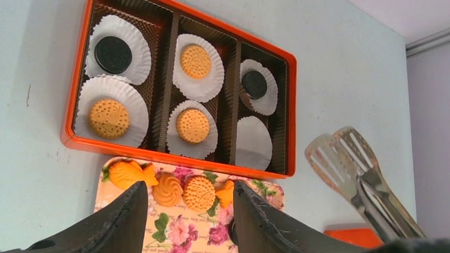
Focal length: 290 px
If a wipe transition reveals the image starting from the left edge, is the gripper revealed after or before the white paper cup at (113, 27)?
after
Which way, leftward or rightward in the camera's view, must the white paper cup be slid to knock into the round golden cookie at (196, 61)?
rightward
